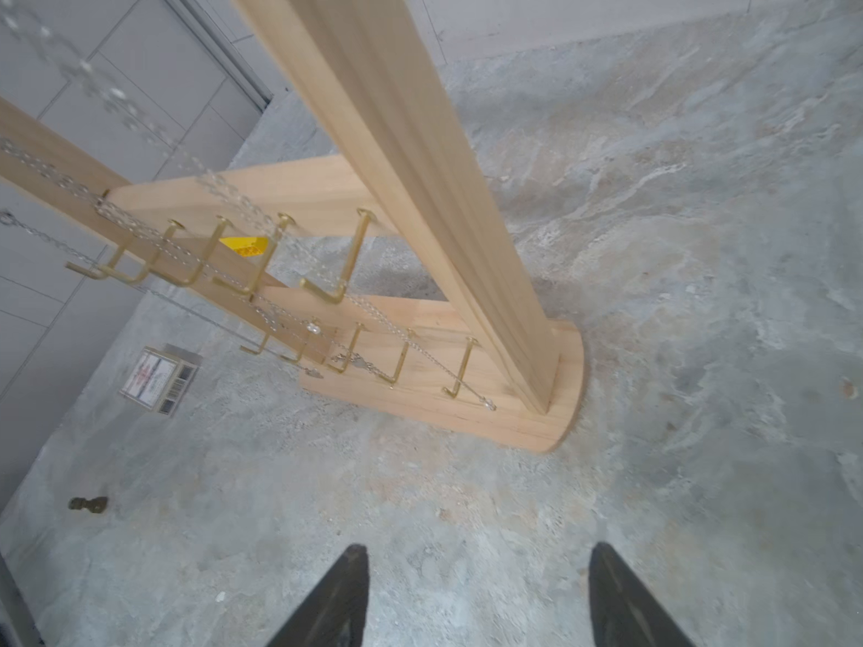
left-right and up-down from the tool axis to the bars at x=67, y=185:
left 200 mm / up 75 mm
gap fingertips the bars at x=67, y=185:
250 mm
